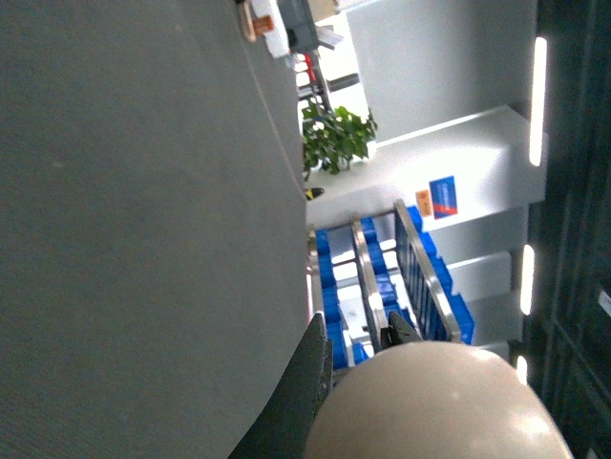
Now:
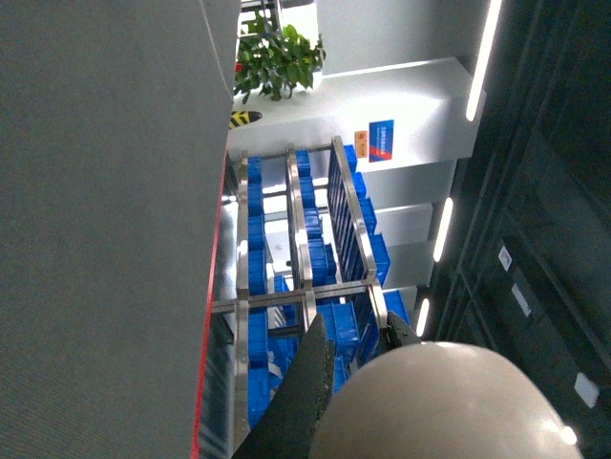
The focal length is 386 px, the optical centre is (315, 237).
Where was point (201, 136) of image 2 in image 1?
[283, 243]
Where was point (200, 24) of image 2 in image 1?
[271, 144]
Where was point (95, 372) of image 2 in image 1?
out of view
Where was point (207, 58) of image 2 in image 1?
[280, 171]
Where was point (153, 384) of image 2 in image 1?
out of view
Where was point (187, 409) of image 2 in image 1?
out of view
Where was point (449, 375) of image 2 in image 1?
on the gripper
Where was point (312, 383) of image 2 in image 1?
on the gripper
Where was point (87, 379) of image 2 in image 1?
out of view
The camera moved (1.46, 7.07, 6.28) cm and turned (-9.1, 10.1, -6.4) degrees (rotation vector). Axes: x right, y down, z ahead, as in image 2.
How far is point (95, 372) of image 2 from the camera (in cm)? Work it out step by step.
In image 1: out of view, so can't triangulate
Estimated depth ≈ 33.8 cm
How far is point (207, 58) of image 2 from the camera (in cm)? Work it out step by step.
In image 1: (280, 171)
Lens distortion: small
With the camera's turn undone = (280, 171) rotated by (9.1, -10.1, 6.4) degrees = (218, 95)
Disparity in y = 95 - 58 = 37 px
Pixels from centre = 95 - 237 = -142 px
Depth = (focal length × move down - pixels from centre × move ahead) / disparity = (386 × 7.07 - (-142) × 6.28) / 37 = (2729.02 - (-891.76)) / 37 = 3620.78 / 37 = 97.9 cm
